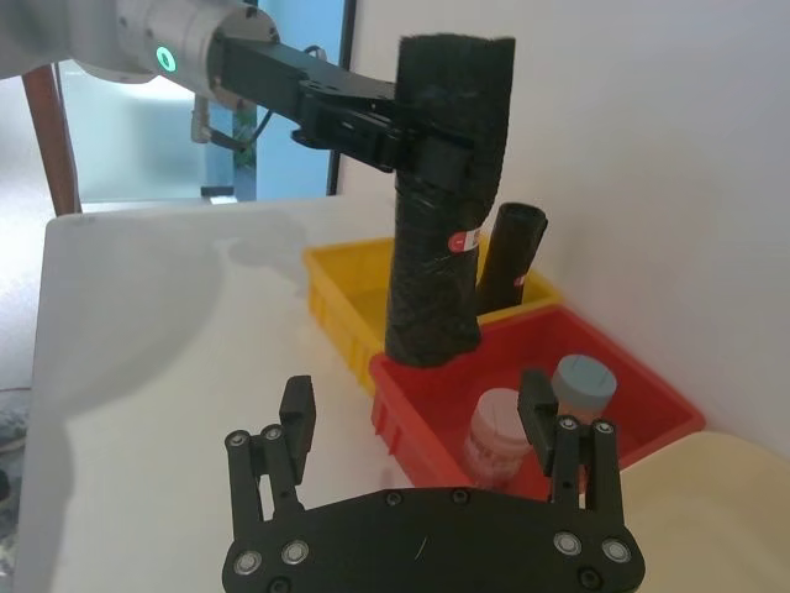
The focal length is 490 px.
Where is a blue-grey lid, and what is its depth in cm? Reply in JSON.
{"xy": [583, 383], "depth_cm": 39.7}
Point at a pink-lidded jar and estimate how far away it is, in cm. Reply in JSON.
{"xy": [495, 445], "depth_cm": 34.6}
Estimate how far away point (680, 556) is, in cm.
37.0
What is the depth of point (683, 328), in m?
0.43
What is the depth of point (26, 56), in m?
0.30
